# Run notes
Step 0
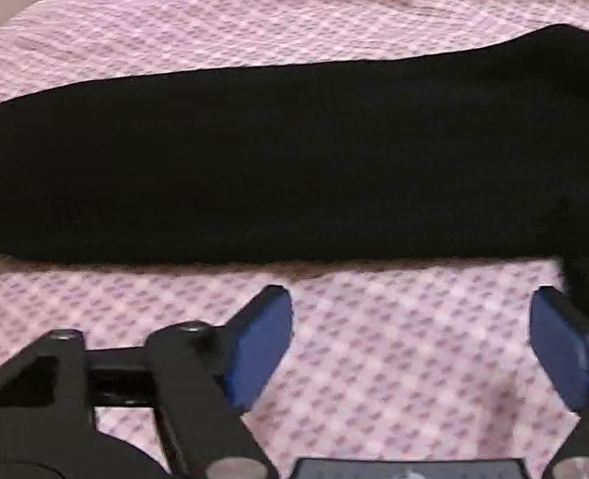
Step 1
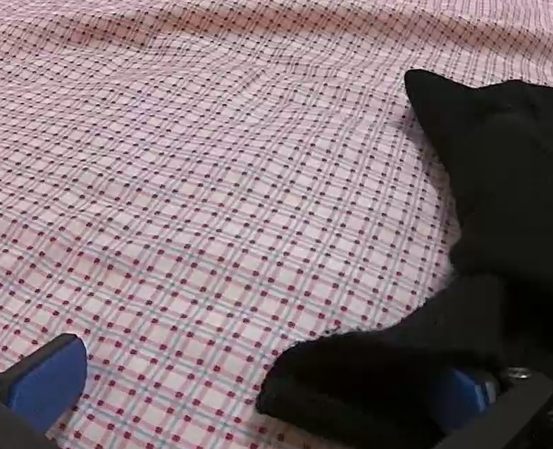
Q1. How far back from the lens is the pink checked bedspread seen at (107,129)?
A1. about 241 mm

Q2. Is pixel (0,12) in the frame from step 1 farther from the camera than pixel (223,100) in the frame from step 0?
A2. yep

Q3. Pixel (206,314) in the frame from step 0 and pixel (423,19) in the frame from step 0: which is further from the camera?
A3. pixel (423,19) in the frame from step 0

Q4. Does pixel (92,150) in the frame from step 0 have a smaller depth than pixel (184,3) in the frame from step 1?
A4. yep

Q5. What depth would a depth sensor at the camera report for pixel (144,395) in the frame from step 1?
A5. about 148 mm

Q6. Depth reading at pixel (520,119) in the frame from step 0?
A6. about 247 mm

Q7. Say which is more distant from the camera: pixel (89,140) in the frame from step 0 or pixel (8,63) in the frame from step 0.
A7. pixel (8,63) in the frame from step 0

